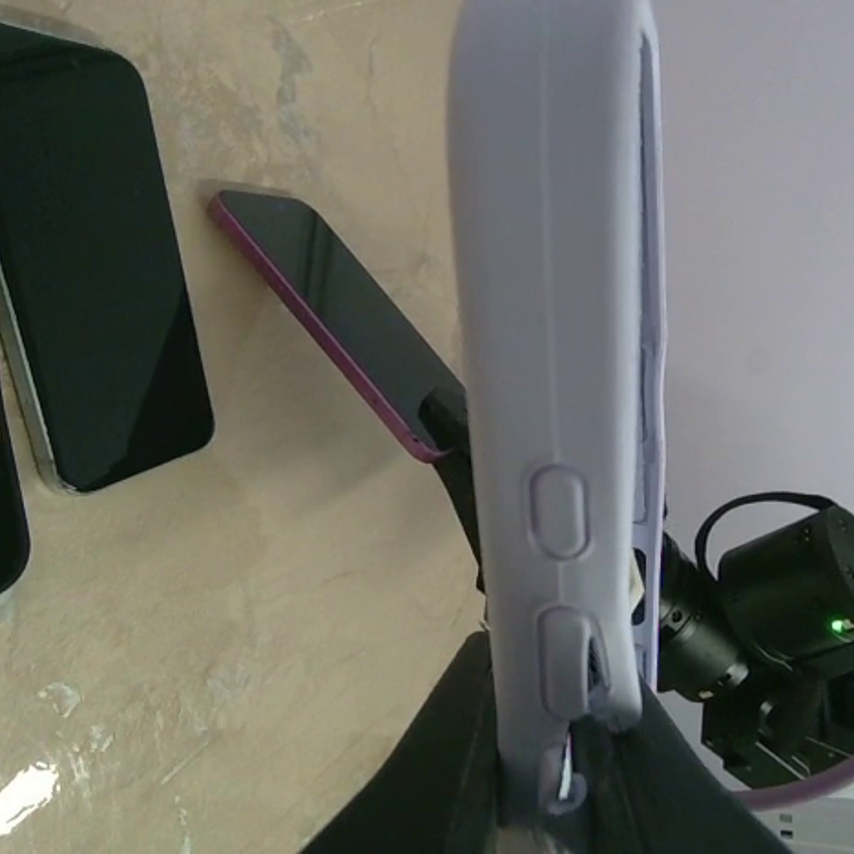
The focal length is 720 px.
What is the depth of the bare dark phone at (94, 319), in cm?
22.9
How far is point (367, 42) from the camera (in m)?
0.428
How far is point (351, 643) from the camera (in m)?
0.382
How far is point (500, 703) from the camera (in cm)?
6.4
